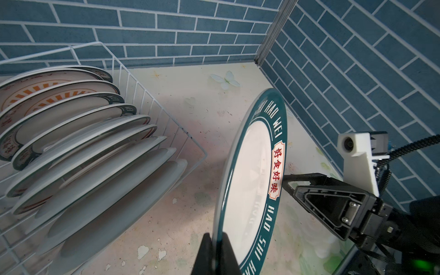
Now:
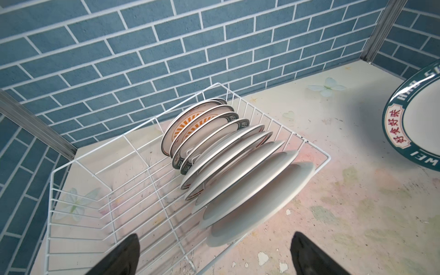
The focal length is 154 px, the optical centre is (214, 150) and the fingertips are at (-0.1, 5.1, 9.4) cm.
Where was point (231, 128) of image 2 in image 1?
[110, 112]
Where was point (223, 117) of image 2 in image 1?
[99, 97]
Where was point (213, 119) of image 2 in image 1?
[81, 96]
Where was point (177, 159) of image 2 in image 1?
[9, 145]
